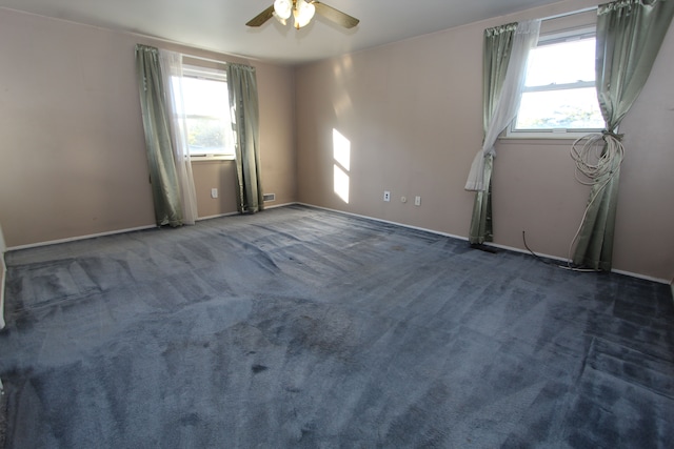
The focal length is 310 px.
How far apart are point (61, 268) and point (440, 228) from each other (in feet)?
13.6

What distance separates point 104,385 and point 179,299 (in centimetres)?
87

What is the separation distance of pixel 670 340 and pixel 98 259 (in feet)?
15.5

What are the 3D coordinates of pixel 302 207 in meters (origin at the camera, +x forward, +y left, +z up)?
(5.68, 0.63, 0.31)

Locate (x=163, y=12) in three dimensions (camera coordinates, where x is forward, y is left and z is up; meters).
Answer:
(3.11, 1.74, 2.14)

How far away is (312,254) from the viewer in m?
3.34

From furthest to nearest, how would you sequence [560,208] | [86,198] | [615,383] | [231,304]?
[86,198], [560,208], [231,304], [615,383]

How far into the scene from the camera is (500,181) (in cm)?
346

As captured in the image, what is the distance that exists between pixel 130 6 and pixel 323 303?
3.35 meters

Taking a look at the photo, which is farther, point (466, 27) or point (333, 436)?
point (466, 27)

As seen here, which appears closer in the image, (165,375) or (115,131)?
(165,375)

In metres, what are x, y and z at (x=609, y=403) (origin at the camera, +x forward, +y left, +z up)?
(1.48, -1.30, -0.85)

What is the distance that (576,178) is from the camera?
300cm

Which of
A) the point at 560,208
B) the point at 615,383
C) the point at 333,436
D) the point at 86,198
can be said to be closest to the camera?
the point at 333,436

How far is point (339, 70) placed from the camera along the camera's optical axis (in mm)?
4758

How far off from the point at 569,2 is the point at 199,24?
12.1 ft

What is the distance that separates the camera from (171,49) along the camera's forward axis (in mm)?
4090

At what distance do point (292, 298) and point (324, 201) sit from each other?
10.6ft

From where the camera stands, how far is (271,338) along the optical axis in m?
1.93

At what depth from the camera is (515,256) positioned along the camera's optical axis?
3346 millimetres

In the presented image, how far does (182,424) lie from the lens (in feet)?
4.39

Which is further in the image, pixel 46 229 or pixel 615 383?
pixel 46 229

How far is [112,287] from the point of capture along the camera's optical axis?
2.57m
